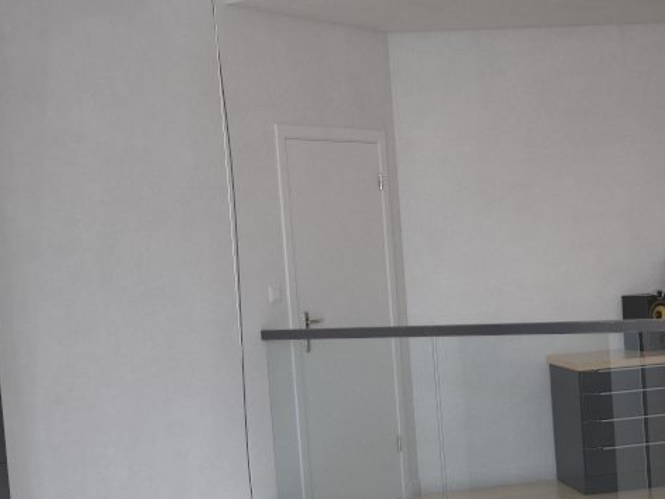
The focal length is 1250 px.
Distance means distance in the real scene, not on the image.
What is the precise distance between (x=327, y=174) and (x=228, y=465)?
1.70 metres

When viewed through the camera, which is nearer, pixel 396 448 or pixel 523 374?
pixel 523 374

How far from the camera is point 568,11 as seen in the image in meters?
6.97

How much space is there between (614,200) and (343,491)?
2.65m

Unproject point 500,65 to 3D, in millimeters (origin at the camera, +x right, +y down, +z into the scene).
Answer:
(997, -1084, 7398)

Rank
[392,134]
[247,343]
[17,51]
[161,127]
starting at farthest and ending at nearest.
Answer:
[392,134], [247,343], [161,127], [17,51]

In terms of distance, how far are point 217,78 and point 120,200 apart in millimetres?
906

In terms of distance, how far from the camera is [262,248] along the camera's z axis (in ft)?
20.7

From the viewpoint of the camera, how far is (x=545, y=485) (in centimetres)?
535

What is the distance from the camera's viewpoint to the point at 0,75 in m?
5.11

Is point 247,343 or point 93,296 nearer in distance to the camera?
point 93,296

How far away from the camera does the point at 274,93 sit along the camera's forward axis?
6.45m

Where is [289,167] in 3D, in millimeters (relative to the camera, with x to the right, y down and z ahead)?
(-218, -423, 6514)

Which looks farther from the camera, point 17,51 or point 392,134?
point 392,134

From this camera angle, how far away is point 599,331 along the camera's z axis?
5.14 m

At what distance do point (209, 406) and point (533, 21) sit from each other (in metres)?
2.99

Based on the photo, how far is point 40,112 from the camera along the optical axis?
17.2ft

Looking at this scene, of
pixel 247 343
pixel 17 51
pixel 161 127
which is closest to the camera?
pixel 17 51

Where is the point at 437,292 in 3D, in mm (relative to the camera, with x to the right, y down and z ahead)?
(619, 254, 7333)

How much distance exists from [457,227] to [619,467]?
2.49 meters

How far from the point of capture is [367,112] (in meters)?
7.10

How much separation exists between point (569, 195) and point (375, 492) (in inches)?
97.0

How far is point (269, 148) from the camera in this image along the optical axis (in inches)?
252
